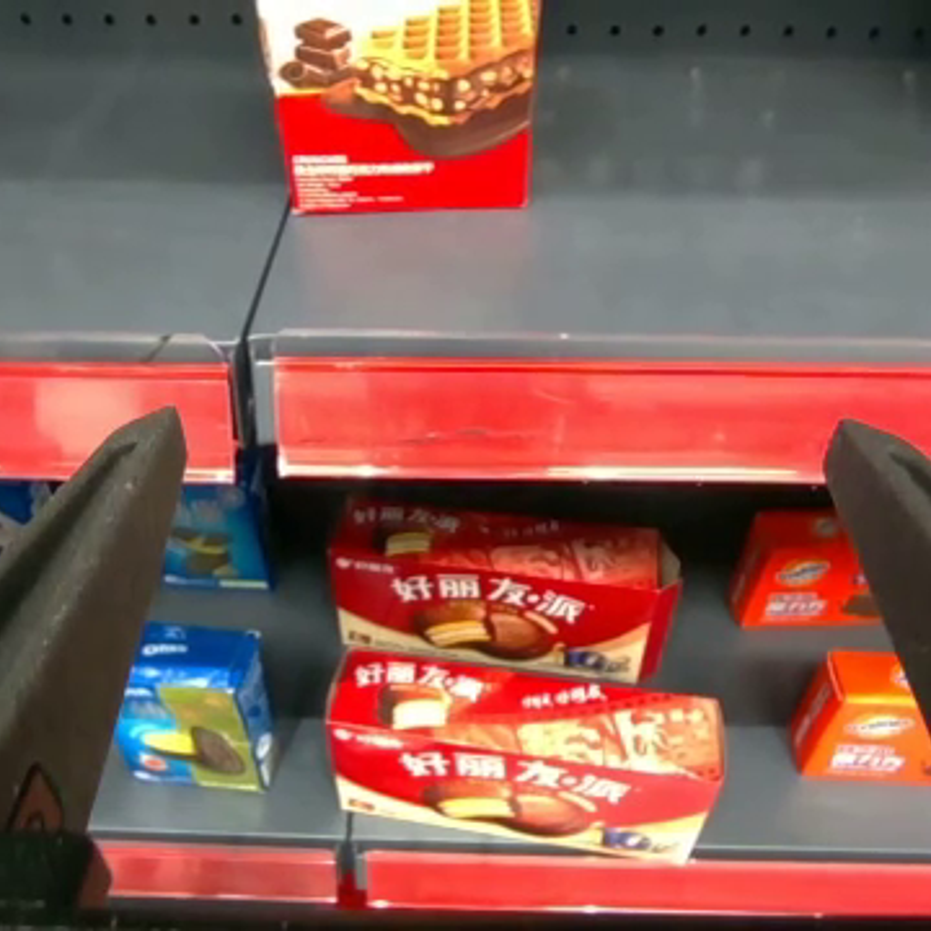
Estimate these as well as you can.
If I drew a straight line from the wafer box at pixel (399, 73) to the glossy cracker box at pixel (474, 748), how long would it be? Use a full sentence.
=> Going straight from the wafer box at pixel (399, 73) to the glossy cracker box at pixel (474, 748) covers 36.5 centimeters.
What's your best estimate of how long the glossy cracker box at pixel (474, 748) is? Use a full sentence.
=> The overall length of the glossy cracker box at pixel (474, 748) works out to 22.9 centimeters.
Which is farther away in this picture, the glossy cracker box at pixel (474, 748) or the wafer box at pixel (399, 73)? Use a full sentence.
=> Between the glossy cracker box at pixel (474, 748) and the wafer box at pixel (399, 73), the more distant from the lens is the glossy cracker box.
